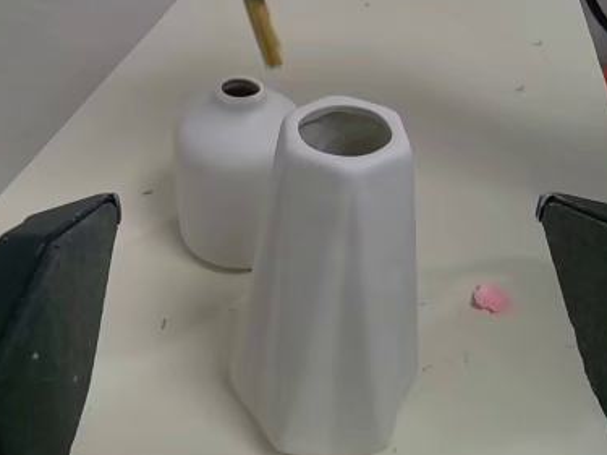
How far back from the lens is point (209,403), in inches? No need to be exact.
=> 11
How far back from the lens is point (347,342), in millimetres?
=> 236
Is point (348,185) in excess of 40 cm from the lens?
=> No
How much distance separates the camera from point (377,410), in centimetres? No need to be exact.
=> 26
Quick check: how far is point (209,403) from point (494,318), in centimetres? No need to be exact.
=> 14
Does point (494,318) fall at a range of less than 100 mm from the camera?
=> No
